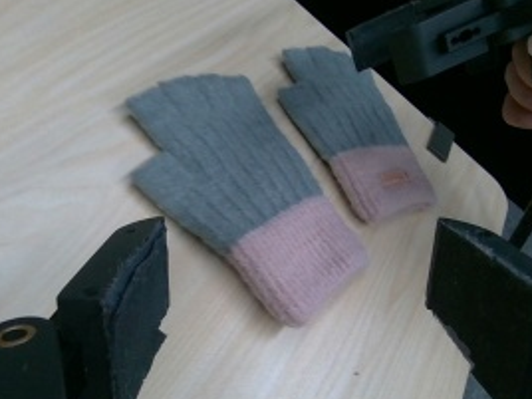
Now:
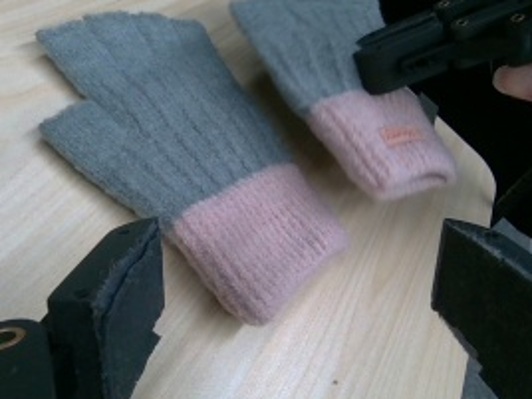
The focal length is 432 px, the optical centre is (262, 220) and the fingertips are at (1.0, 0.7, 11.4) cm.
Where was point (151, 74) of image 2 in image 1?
[210, 126]
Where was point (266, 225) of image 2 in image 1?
[302, 248]
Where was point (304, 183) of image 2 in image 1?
[332, 213]
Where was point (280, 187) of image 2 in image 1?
[313, 217]
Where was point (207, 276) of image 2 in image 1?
[257, 290]
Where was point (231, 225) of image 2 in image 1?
[275, 249]
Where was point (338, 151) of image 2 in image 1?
[347, 193]
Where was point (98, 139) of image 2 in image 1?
[173, 183]
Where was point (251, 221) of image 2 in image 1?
[289, 245]
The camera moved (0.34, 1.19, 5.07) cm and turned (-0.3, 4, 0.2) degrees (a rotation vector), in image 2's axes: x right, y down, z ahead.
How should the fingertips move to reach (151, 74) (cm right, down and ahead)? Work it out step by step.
Same point in image 1: (210, 126)
Lens distortion: small
With the camera's turn undone = (210, 126) rotated by (0.3, -4, -0.2) degrees = (179, 123)
Shift in y = 123 - 74 = 49 px
Pixels from centre = 123 - 220 = -97 px
Depth = (focal length × move down - pixels from centre × move ahead) / shift = (432 × 1.19 - (-97) × 5.07) / 49 = (514.08 - (-491.79)) / 49 = 1005.87 / 49 = 20.5 cm
Right of the camera = (x - centre x) × depth / focal length = (151 - 262) × 20.5 / 432 = -5.3 cm
Down from the camera = (y - centre y) × depth / focal length = (74 - 220) × 20.5 / 432 = -6.9 cm
From the fingertips = (right, down, depth) - fingertips = (-5.3, -6.9, 20.5) - (1.0, 0.7, 11.4) = (-6.3, -7.6, 9.1) cm
Between the fingers? no
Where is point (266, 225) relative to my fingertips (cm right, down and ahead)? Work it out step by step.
Same point in image 1: (302, 248)
Lens distortion: small
With the camera's turn undone = (302, 248) rotated by (0.3, -4, -0.2) degrees = (272, 246)
Shift in y = 246 - 225 = 21 px
Pixels from centre = 246 - 220 = 26 px
Depth = (focal length × move down - pixels from centre × move ahead) / shift = (432 × 1.19 - 26 × 5.07) / 21 = (514.08 - 131.82) / 21 = 382.26 / 21 = 18.2 cm
Right of the camera = (x - centre x) × depth / focal length = (266 - 262) × 18.2 / 432 = 0.2 cm
Down from the camera = (y - centre y) × depth / focal length = (225 - 220) × 18.2 / 432 = 0.2 cm
From the fingertips = (right, down, depth) - fingertips = (0.2, 0.2, 18.2) - (1.0, 0.7, 11.4) = (-0.8, -0.5, 6.8) cm
Between the fingers? no
